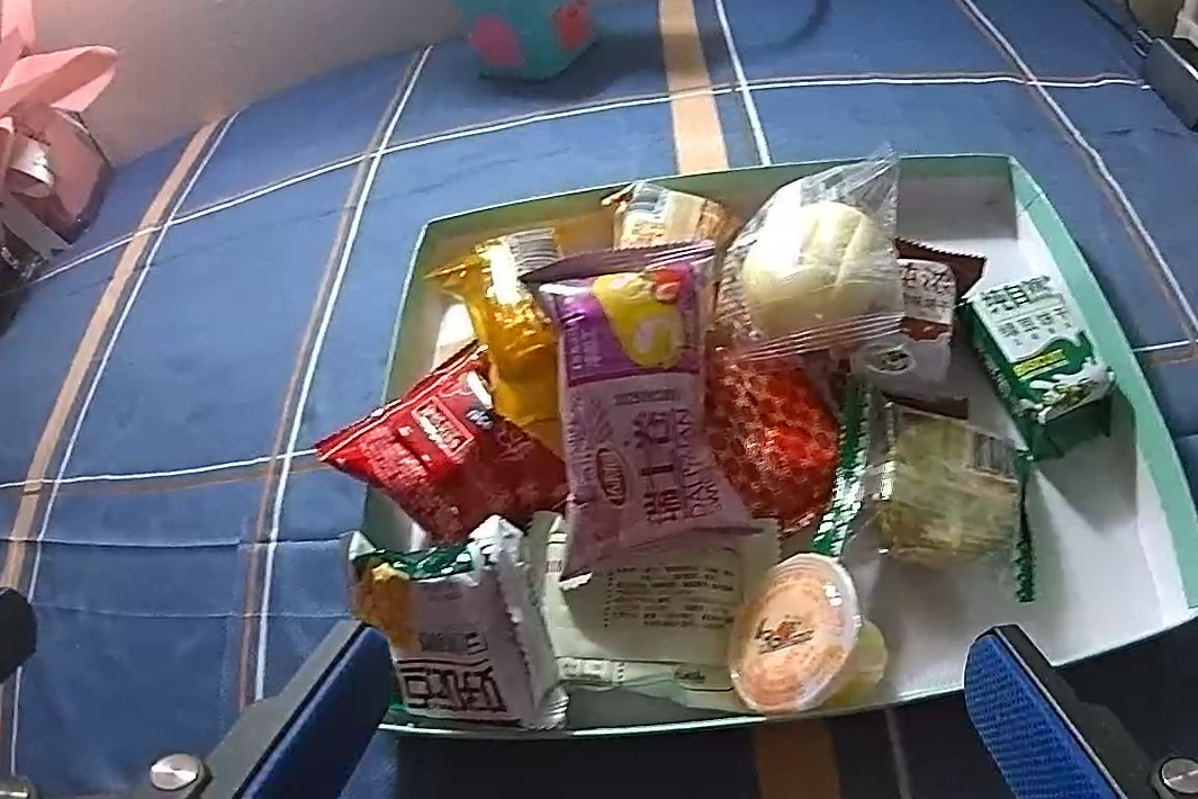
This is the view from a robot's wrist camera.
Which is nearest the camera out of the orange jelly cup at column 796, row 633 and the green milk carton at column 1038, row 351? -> The orange jelly cup sits closer.
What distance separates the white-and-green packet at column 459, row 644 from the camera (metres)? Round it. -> About 0.18 metres from the camera.
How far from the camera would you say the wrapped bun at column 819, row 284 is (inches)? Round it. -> Around 9 inches.
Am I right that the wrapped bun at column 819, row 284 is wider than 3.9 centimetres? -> Yes.
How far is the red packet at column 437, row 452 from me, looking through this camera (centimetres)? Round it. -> About 22 centimetres.
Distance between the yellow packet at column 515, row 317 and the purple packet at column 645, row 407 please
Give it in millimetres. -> That's roughly 68 millimetres.
